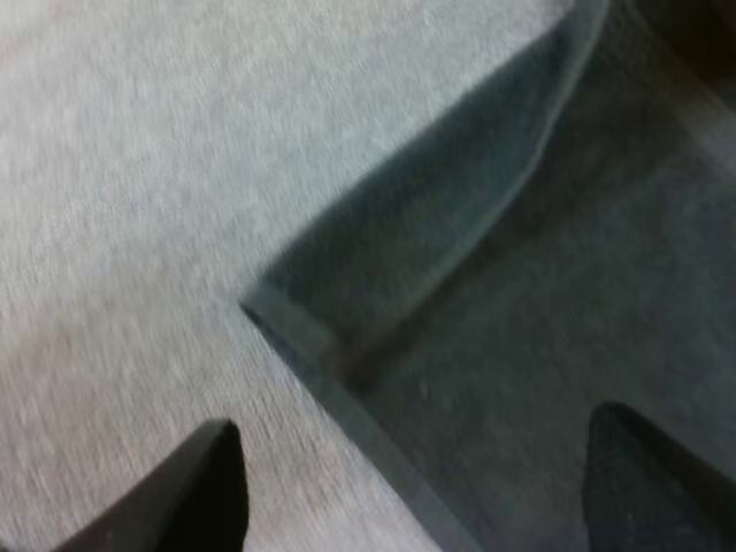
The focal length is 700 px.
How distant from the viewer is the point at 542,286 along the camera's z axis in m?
0.313

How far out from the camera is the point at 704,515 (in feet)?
0.238

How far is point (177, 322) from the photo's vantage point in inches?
12.03

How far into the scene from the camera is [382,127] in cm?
32.4

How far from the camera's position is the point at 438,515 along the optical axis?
29.5 cm

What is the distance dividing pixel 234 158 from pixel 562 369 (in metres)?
0.175

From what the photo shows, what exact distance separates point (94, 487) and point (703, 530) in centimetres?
27.3

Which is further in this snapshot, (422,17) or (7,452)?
(422,17)

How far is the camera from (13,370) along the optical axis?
0.300m

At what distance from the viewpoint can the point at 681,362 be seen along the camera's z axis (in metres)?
0.309

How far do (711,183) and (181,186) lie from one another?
0.240 m

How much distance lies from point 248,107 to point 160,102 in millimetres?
40

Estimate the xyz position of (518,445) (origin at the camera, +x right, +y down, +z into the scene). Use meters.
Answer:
(0.058, 0.067, 0.300)

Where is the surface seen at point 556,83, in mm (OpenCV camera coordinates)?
(81, -96, 330)

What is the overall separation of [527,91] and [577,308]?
0.342ft

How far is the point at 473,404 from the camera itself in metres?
0.303

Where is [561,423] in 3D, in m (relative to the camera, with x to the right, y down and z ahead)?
(0.077, 0.058, 0.303)

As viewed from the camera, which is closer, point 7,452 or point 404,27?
point 7,452

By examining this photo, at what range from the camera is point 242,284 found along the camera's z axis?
1.014ft
